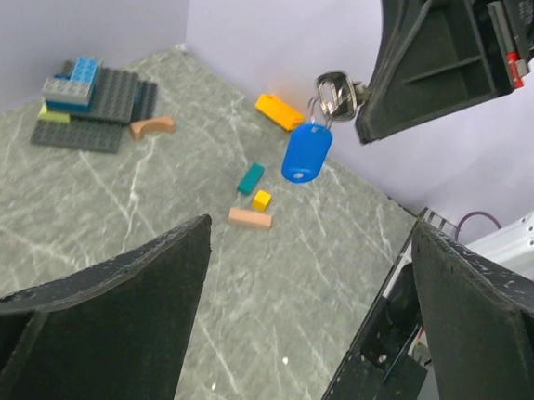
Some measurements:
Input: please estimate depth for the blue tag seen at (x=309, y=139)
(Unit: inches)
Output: ~8.3 in
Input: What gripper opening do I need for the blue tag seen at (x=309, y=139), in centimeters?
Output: ~2.1 cm
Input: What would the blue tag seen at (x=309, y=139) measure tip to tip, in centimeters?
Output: ~3.4 cm
